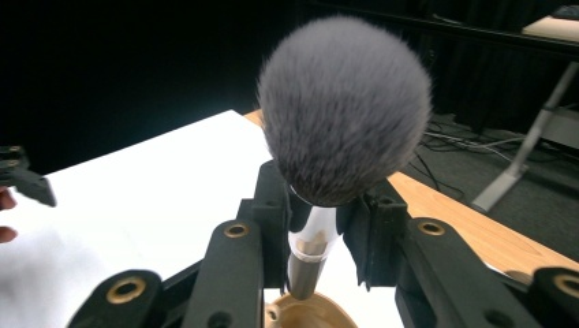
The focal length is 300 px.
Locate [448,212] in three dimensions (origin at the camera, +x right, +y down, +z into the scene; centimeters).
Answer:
(22.4, 6.8, 41.5)

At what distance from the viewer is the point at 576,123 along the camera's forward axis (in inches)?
47.90

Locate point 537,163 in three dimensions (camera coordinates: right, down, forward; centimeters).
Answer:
(131.5, -0.3, 155.9)

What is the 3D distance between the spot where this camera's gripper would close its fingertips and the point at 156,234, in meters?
0.312

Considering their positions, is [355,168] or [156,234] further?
[156,234]

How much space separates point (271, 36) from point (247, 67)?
6.74 inches

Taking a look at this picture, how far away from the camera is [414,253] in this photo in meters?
0.066

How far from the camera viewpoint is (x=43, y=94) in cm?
77.2

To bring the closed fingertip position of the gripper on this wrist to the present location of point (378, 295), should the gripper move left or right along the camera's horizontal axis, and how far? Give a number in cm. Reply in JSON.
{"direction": "right", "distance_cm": 8.2}

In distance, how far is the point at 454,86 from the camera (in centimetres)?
181.0

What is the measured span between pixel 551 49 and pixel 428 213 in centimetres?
71.1

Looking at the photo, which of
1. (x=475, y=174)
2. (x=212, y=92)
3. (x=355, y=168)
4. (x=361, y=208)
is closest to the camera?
(x=355, y=168)

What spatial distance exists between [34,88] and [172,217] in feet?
2.220

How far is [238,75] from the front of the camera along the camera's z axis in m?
1.229

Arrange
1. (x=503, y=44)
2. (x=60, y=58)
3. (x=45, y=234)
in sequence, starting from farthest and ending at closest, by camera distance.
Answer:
(x=503, y=44) > (x=60, y=58) > (x=45, y=234)

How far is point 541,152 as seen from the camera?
1.646m

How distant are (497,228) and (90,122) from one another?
1.013 meters

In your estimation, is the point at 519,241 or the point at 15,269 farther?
the point at 519,241

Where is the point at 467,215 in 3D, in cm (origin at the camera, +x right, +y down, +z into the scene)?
(24.9, 7.1, 41.1)

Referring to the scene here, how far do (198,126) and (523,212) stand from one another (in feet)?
4.601

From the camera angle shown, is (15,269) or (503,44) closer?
(15,269)

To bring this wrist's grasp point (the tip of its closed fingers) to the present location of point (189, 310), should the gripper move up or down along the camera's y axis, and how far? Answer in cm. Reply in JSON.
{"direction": "down", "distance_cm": 1.7}

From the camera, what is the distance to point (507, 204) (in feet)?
4.292

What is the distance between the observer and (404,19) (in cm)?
101.5

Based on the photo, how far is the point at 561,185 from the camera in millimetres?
1419

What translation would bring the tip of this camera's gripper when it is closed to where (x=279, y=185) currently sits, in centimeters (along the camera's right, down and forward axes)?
(-1.2, 0.0, -2.6)

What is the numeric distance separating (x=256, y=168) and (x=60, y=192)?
0.281m
